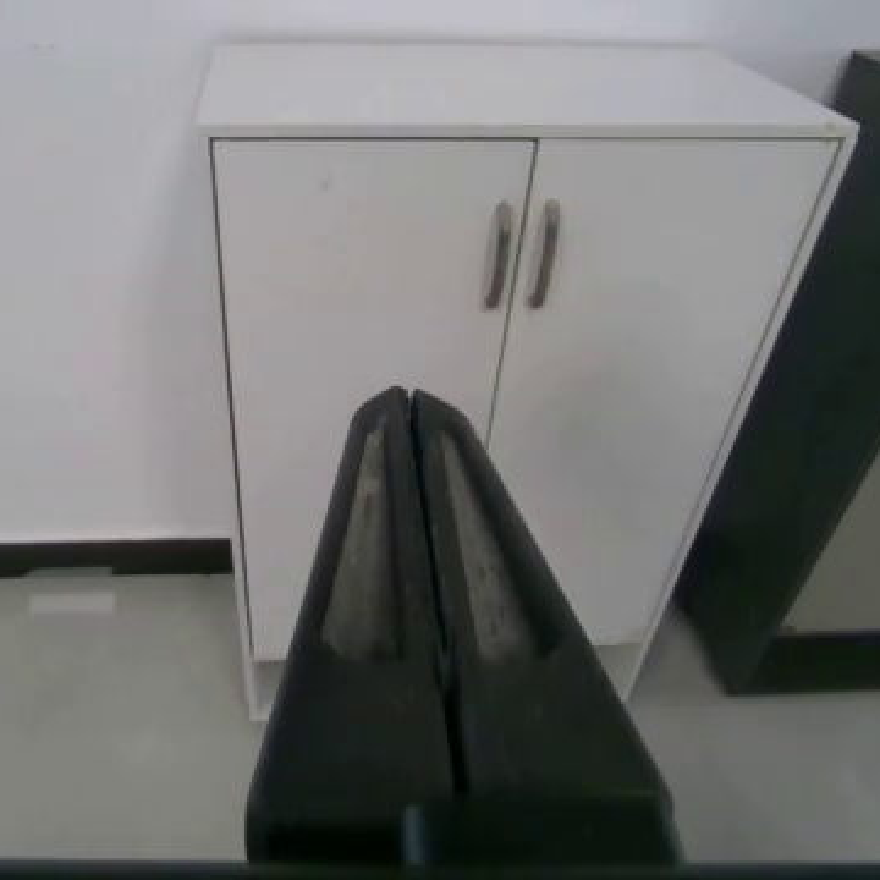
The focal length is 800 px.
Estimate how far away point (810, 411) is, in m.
0.770
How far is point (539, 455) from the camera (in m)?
0.681
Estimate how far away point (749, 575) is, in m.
0.872
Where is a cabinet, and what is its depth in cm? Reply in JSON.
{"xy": [519, 94], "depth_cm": 56.1}
